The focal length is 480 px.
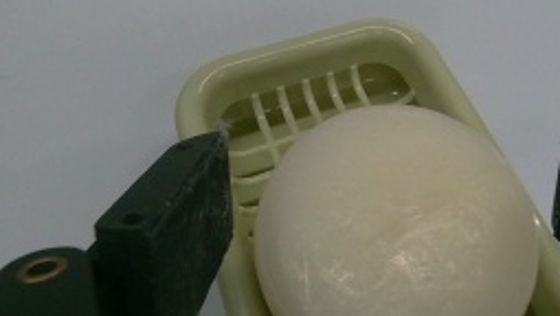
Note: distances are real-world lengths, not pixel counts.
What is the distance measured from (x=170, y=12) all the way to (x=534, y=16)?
157mm

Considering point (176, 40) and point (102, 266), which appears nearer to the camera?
point (102, 266)

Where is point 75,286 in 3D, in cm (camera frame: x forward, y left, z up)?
(6.5, 2.6, -1.6)

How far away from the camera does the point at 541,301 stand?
11.8 cm

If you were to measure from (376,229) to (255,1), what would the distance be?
0.451ft

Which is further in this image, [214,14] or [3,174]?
[214,14]

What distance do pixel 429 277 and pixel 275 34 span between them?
0.132 metres

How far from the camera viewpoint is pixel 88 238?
161mm

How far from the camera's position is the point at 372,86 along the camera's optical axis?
0.163m

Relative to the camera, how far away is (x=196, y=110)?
0.143m

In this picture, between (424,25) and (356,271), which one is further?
(424,25)

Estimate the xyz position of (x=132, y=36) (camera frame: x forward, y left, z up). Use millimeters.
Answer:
(198, 58, 49)

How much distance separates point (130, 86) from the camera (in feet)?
0.611

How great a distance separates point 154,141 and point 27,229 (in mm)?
47

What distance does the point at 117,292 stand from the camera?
7.0 cm

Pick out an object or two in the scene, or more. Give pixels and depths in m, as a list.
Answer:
- round white soap bar (396, 251): 0.093 m
- pale green slatted soap dish (207, 95): 0.146 m

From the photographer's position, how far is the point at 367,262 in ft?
0.307

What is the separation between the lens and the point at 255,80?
0.153 metres
